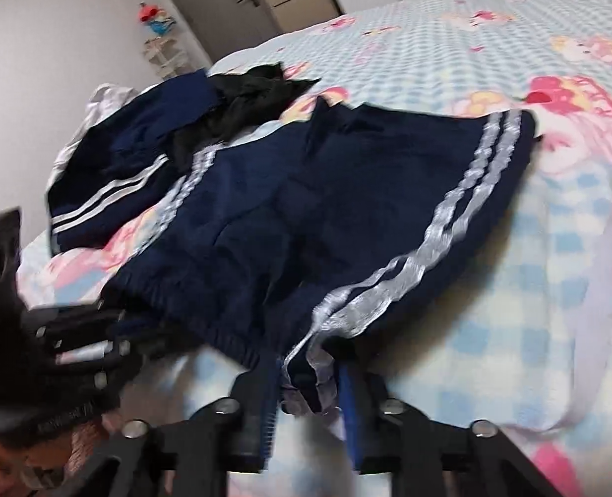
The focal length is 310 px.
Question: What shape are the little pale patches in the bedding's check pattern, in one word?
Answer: Square

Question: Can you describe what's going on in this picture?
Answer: A black gripper is at a piece of dark navy clothing with shiny white stripes, which is spread out on a bed. The bedding has a pale blue and white check with pink flowers, and more dark clothing lies in a heap behind. A plain pale wall and a grey door-like panel are in the background.

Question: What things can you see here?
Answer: Navy striped clothing, a dark clothes pile, patterned bedding, a black gripper, a wall

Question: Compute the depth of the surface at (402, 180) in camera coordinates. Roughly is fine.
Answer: 0.19 m

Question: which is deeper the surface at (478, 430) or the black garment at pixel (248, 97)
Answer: The black garment at pixel (248, 97)

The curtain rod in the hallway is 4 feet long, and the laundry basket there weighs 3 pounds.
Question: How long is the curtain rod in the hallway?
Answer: The curtain rod in the hallway is 4 feet long.

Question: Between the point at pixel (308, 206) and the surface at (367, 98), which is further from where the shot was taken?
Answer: The surface at (367, 98)

